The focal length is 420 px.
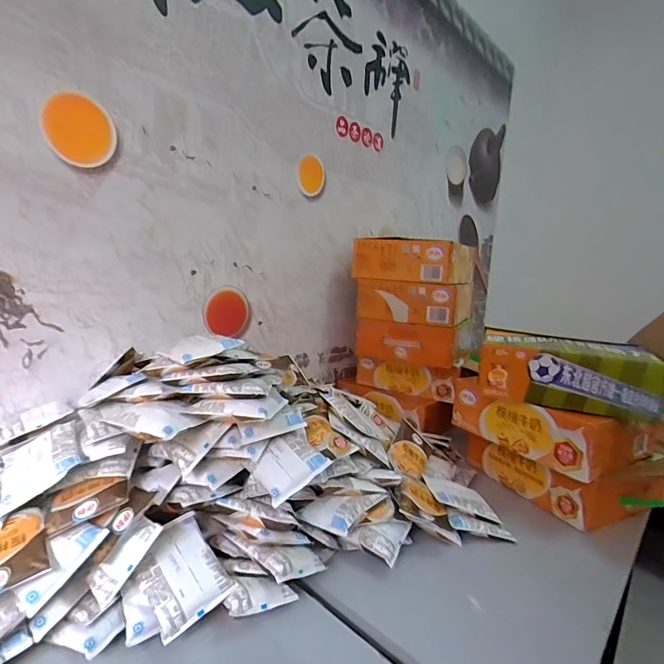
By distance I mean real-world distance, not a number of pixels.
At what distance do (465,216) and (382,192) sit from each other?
58.6 cm

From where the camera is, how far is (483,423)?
92.1cm

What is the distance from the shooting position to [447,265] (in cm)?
107.7

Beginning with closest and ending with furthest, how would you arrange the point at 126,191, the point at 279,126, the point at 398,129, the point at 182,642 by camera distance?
the point at 182,642 → the point at 126,191 → the point at 279,126 → the point at 398,129

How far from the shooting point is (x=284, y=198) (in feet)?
3.506

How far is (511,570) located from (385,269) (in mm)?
742

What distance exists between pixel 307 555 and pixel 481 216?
166.6 cm

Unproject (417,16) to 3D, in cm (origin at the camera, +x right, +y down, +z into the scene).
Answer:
(27.4, -100.7, 135.4)

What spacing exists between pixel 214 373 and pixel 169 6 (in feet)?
2.291

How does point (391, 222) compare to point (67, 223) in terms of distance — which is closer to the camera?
point (67, 223)

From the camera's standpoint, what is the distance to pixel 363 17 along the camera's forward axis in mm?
1181

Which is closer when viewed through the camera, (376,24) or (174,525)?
(174,525)

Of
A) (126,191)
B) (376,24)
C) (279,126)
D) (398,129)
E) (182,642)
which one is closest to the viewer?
(182,642)

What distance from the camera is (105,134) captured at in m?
0.745

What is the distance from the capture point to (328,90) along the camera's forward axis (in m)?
1.125

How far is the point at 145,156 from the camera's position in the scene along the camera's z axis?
0.802 metres

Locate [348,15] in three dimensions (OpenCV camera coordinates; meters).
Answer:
(0.043, -0.843, 1.130)

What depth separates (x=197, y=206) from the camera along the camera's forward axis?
0.895 metres

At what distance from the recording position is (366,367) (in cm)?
126.8

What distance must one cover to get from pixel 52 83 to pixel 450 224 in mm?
1375

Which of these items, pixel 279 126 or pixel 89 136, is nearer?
pixel 89 136

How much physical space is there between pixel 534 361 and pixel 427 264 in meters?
0.405

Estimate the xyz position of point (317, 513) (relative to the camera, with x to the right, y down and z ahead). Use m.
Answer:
(-0.022, 0.279, 0.652)
